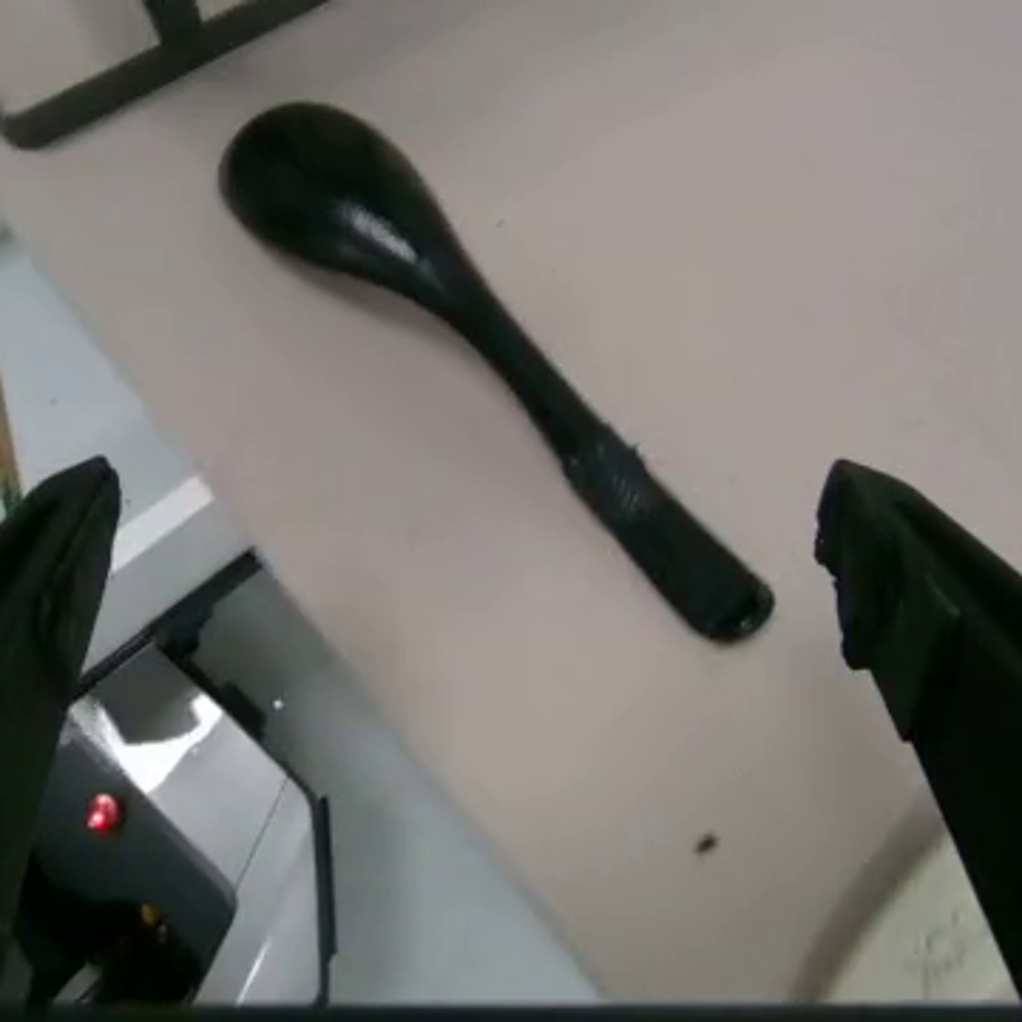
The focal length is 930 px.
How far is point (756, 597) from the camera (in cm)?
18.4
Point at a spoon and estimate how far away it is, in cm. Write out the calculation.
Pixel: (501, 356)
Endpoints: (248, 122), (771, 592)
Size in the image = sqrt((771 - 248)^2 + (592 - 122)^2) = 703 px
Real size ≈ 15.0 cm
Distance = focal length * real size / size in the image = 930 * 15.0 / 703 = 19.8 cm
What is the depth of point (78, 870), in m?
0.727
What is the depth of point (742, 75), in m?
0.215
